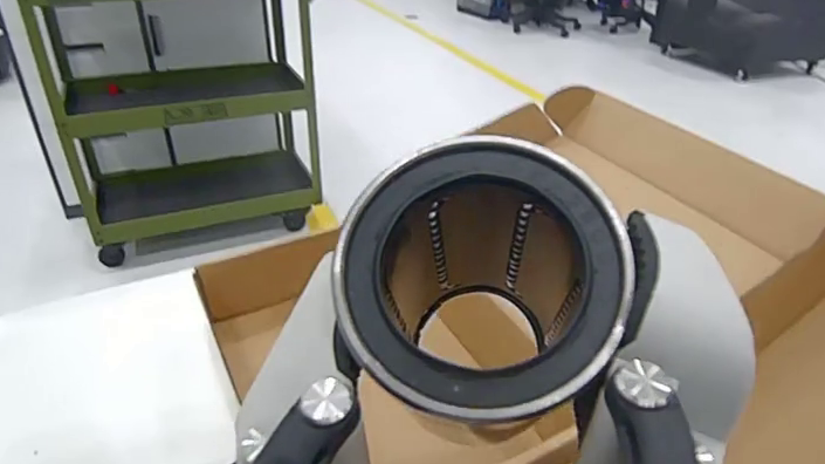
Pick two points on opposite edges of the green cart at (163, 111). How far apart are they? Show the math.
Physical size ≈ 62.5 cm
Opposite edges: (52, 115), (315, 107)
Size in the image = √((315 − 52)² + (115 − 107)²) = 263 px
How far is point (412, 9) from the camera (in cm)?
390.9
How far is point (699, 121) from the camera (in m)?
2.396
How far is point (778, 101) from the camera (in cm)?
263.6
